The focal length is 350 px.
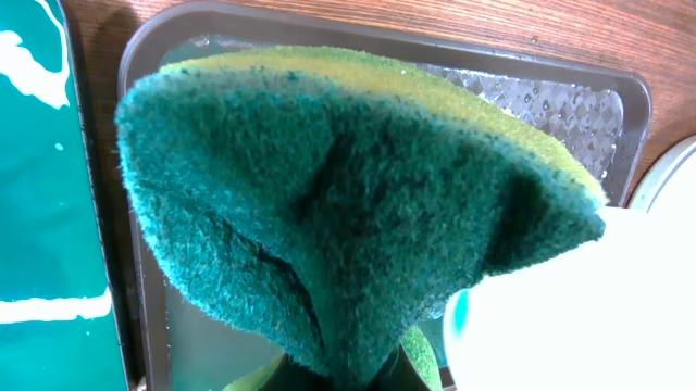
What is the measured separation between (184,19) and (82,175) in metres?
0.097

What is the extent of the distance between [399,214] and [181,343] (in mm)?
237

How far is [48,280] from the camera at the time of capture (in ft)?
0.636

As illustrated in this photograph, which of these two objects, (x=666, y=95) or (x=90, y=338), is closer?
(x=90, y=338)

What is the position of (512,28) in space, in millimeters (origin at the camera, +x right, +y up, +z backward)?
(117, 120, -250)

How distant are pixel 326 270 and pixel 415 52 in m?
0.201

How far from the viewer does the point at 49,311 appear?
0.653ft

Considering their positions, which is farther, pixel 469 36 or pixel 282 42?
pixel 469 36

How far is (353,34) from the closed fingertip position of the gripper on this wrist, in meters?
0.169

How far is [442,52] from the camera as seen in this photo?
22.9 centimetres

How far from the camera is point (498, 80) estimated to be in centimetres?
25.6

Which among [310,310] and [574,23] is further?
[574,23]

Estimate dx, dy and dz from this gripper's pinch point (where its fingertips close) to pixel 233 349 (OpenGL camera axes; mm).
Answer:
(-82, -76, -156)

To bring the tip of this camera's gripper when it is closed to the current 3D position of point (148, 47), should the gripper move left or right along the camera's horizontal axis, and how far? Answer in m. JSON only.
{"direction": "left", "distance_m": 0.097}

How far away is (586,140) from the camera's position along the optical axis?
0.308 metres

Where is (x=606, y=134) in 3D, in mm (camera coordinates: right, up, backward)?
(232, 56, -314)

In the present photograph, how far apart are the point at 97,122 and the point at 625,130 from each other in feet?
1.336

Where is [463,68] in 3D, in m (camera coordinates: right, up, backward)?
(0.079, 0.088, -0.242)

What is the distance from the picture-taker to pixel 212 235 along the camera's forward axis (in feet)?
0.209

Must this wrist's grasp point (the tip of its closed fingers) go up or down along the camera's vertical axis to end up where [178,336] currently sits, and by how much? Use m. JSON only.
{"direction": "down", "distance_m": 0.059}

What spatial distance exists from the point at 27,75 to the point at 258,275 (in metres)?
0.177

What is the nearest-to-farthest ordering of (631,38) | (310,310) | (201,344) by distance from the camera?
(310,310) < (201,344) < (631,38)

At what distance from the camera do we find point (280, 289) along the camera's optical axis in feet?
0.218

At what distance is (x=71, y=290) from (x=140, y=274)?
3.9 cm

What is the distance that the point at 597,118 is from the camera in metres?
0.304

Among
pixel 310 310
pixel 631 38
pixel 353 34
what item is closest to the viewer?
pixel 310 310

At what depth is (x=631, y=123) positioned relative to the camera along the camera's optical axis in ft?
1.032
